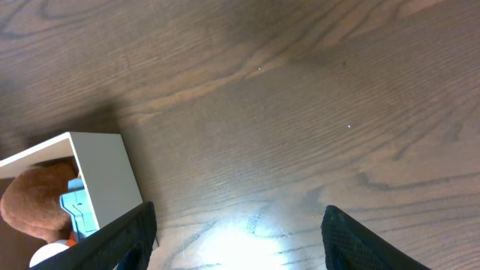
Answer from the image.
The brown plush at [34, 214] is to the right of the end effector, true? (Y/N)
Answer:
N
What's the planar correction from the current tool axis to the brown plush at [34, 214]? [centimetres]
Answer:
left by 26.2cm, down by 15.0cm
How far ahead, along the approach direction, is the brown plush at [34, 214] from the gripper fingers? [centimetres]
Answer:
16.5cm
